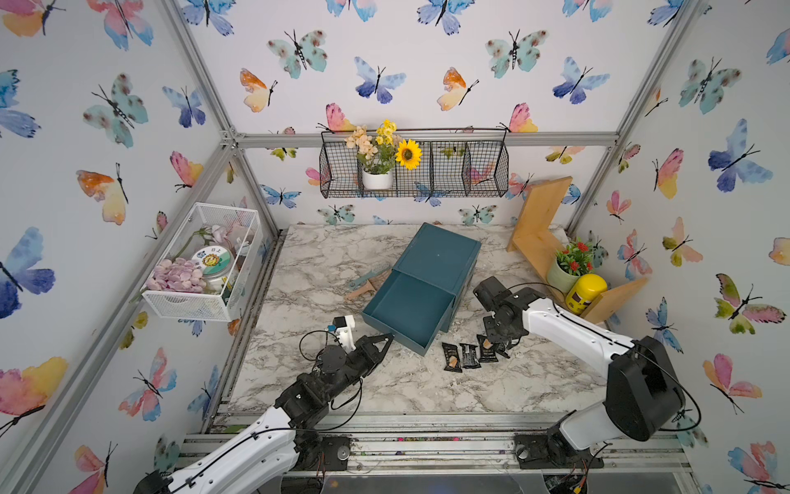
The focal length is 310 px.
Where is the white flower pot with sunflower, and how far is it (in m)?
(383, 148), 0.875 m
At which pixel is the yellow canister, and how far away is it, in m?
(588, 287), 0.842 m
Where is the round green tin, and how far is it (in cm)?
(216, 261), 66.6 cm
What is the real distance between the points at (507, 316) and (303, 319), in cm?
64.9
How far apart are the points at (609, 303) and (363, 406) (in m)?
0.70
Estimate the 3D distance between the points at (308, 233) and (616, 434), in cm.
110.1
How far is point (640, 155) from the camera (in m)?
0.91
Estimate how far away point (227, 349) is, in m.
0.97
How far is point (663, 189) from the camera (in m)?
0.82
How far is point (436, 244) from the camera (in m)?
0.89
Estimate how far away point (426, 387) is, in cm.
85.9
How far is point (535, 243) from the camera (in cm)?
110.2
